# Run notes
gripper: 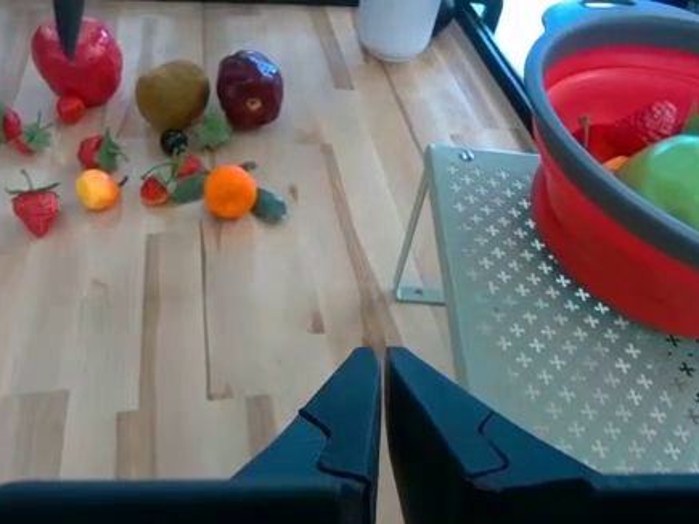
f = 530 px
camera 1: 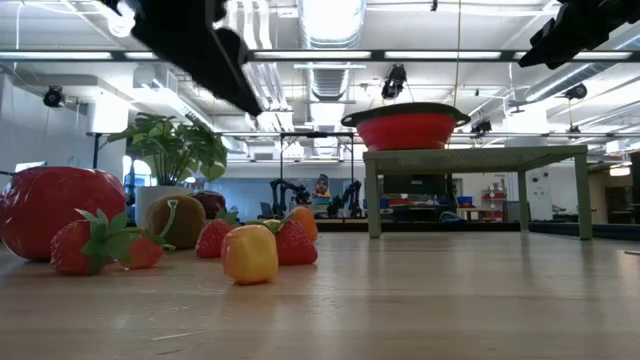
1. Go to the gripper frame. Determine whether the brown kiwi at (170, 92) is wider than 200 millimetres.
No.
